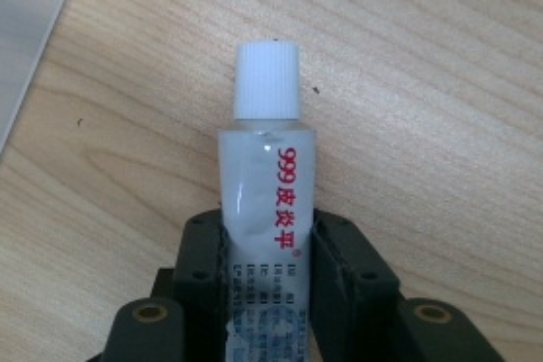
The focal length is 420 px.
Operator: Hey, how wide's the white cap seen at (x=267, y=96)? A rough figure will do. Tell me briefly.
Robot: It measures about 1 cm.
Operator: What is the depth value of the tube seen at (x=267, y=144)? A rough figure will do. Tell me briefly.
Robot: Somewhere near 8 cm.
